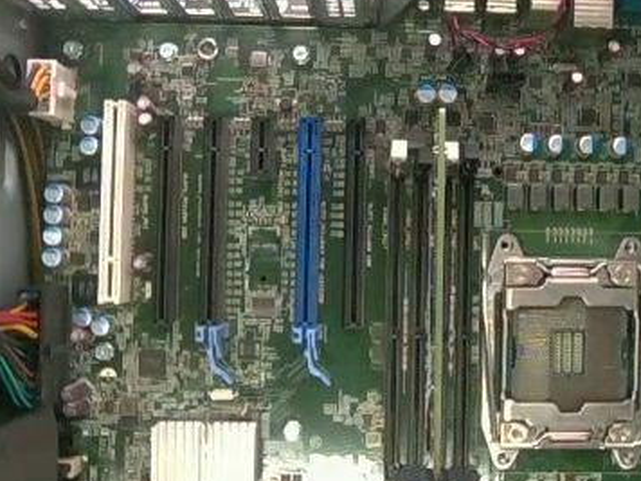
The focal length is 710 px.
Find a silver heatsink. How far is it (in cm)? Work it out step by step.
Pixel: (204, 469)
Opposite edges: (150, 473), (258, 473)
Apparent span = 258 - 150 = 108 px
Actual span ≈ 4.6 cm
Depth = focal length · actual span / apparent span = 710 · 4.6 / 108 = 30.2 cm
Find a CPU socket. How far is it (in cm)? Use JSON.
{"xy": [571, 350], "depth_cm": 31.2}
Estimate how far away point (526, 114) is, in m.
0.317
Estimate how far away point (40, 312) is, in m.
0.284
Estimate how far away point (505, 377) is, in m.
0.311
